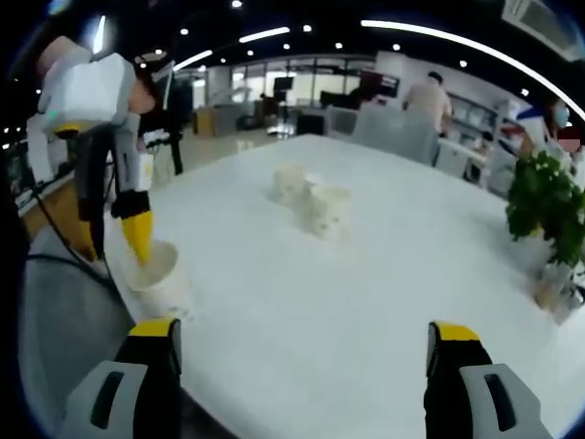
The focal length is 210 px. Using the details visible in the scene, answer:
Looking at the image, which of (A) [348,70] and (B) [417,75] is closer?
(B) [417,75]

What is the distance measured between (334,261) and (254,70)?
6.284 metres

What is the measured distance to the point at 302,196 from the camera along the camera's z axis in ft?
1.538

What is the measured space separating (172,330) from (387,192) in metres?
0.615

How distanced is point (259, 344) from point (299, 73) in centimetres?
601.6

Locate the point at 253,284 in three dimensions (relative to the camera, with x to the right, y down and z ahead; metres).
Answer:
(-0.056, 0.092, 0.293)

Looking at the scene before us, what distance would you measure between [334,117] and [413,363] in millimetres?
2346

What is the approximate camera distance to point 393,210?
49.1 cm

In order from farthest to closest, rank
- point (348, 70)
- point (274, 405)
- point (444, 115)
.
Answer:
point (348, 70), point (444, 115), point (274, 405)

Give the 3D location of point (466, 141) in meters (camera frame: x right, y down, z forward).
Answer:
(3.596, -1.698, 3.124)

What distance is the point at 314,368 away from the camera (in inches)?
7.49

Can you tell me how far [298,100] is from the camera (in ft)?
16.482

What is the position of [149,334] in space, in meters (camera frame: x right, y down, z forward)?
(-0.068, 0.053, 0.072)

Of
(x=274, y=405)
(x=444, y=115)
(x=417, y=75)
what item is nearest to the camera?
(x=274, y=405)

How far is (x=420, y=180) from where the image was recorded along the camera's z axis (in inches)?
28.01

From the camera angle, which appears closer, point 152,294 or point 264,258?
point 152,294

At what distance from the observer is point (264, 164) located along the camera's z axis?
28.51 inches

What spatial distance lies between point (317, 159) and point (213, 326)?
2.314 feet

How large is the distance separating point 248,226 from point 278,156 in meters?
0.481

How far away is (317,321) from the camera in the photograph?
0.802 feet

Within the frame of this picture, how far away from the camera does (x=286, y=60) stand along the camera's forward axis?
15.010ft

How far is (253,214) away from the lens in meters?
0.448

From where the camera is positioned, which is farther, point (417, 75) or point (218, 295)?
point (417, 75)
